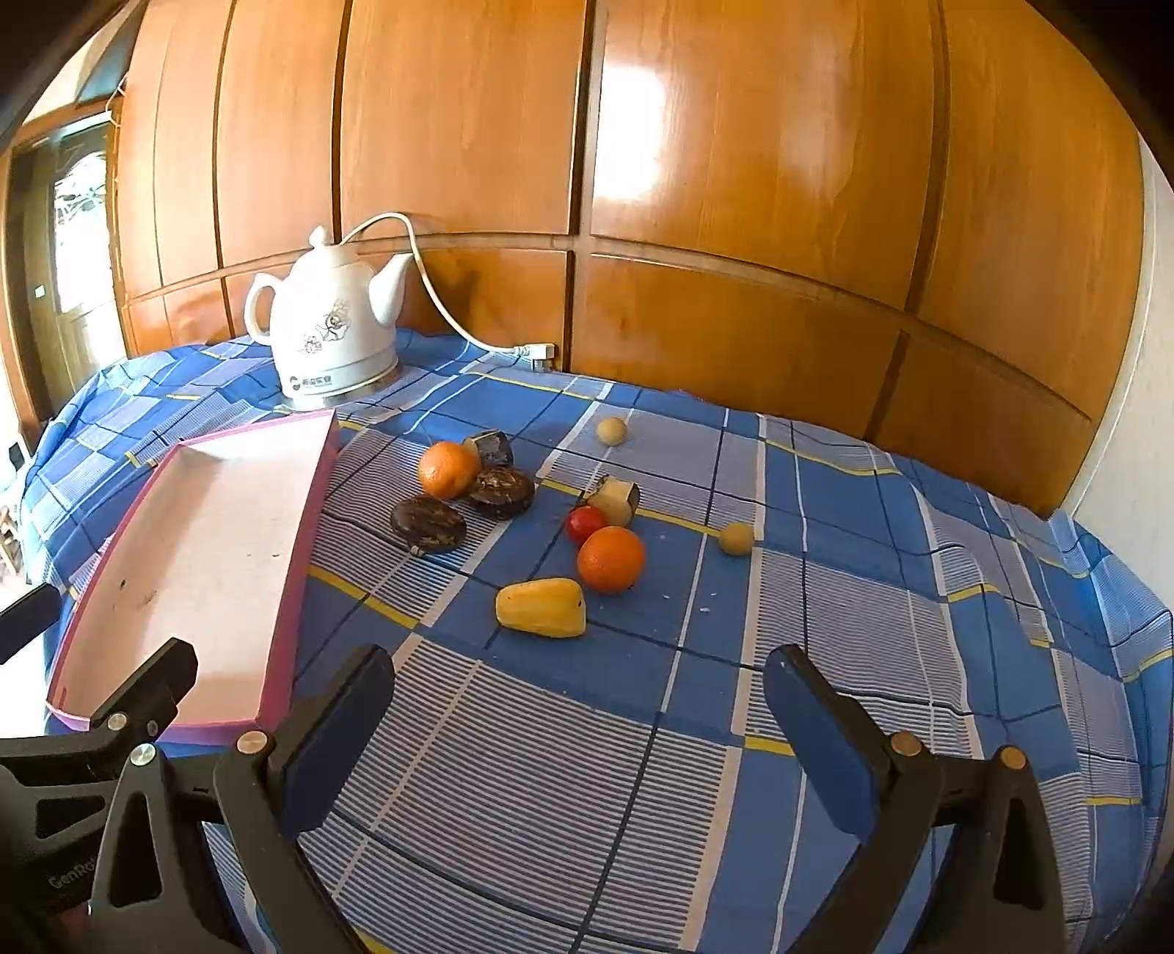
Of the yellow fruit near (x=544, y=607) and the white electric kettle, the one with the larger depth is the white electric kettle.
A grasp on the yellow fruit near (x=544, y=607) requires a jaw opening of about 0.029 m.
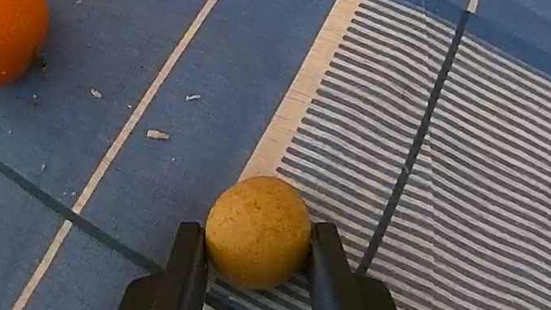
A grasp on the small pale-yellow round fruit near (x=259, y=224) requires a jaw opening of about 0.024 m.
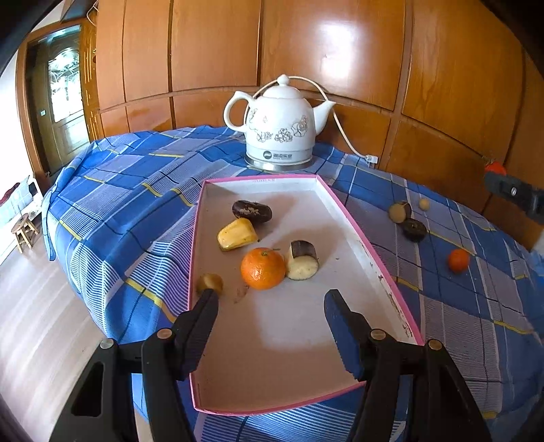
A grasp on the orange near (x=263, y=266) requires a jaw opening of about 0.041 m.
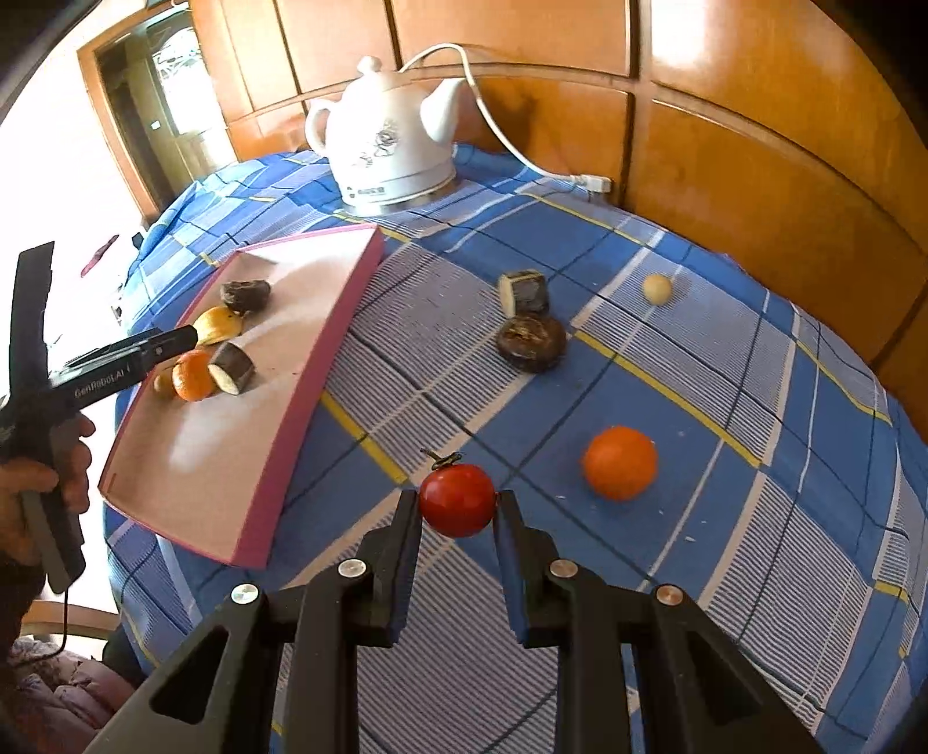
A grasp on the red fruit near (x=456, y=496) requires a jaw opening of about 0.025 m.
